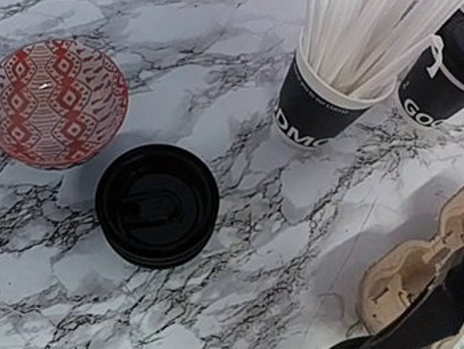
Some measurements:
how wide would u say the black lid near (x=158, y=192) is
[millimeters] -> I'd estimate 89 mm.
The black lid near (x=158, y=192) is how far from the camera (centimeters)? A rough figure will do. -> Roughly 34 cm.
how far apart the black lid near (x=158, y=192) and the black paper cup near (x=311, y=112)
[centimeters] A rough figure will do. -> I get 14 cm.
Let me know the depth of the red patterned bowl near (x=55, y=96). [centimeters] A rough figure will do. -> The red patterned bowl near (x=55, y=96) sits about 38 cm away.
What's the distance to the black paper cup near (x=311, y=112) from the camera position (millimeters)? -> I'd estimate 364 mm.
